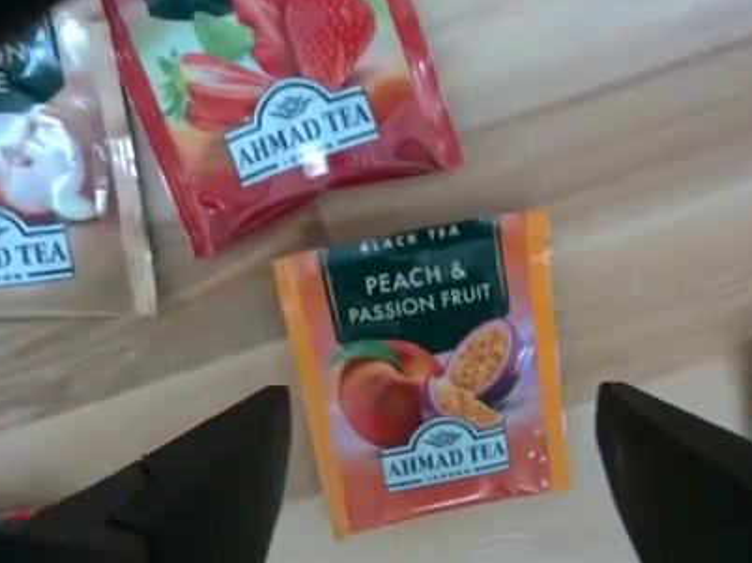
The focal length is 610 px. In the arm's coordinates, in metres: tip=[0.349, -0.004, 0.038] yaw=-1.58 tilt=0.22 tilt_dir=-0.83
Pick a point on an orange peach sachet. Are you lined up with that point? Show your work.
Orange peach sachet: pixel (427, 371)
Where the gripper would land: (406, 352)
Error right in the image ≈ 0.005 m
Error up in the image ≈ -0.005 m
Image right, in the arm's axes = (cos(yaw), sin(yaw)) = (cos(-1.58), sin(-1.58)) = (-0.009, -1.000)
Image up, in the arm's axes = (-sin(yaw), cos(yaw)) = (1.000, -0.009)
Move = error right · image right + error up · image up = 0.005 · (-0.009, -1.000) + (-0.005) · (1.000, -0.009) = (-0.005, -0.005) m
Target = tip + move = (0.349, -0.004) + (-0.005, -0.005) = (0.344, -0.009) m
Length of the move = √((-0.005)² + (-0.005)²) = 0.007 m
Lined up (within 0.02 m)? 0.007 < 0.02, so yes
